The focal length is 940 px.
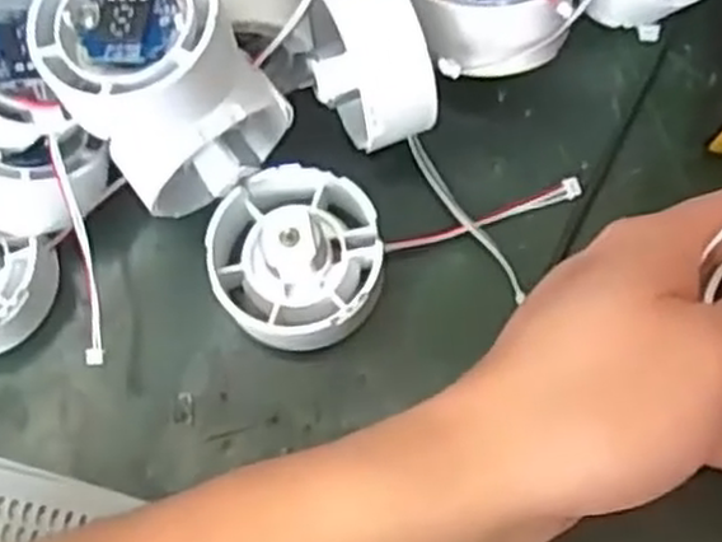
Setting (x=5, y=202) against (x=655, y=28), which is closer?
(x=5, y=202)

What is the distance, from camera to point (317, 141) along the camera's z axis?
32.6 cm

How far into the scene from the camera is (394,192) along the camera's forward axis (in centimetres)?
32.1

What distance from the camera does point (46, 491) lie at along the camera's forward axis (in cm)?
28.8

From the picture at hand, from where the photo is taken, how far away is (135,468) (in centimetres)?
29.1

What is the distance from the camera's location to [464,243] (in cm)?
31.2

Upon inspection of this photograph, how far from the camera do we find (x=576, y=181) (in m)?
0.321

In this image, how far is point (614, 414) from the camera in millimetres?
220

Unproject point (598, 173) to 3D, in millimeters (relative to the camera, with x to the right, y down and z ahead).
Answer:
(79, -33, 323)

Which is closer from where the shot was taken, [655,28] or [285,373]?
[285,373]

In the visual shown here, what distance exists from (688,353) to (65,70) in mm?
177

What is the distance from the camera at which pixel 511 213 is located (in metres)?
0.316

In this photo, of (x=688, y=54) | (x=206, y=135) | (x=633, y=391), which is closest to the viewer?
(x=633, y=391)

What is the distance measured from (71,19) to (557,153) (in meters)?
0.163

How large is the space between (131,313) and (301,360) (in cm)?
5.9

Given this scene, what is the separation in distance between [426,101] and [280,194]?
5.4 centimetres

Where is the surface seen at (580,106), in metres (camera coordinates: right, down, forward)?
(0.075, -0.057, 0.333)

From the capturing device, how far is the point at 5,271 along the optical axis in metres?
0.301

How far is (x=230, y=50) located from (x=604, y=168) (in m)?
0.132

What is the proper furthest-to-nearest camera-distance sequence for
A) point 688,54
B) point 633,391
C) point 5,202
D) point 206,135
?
point 688,54 → point 5,202 → point 206,135 → point 633,391

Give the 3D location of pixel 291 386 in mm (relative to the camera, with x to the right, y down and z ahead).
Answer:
(-23, 37, 302)

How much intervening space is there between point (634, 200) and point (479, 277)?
2.35 inches

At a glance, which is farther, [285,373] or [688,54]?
[688,54]
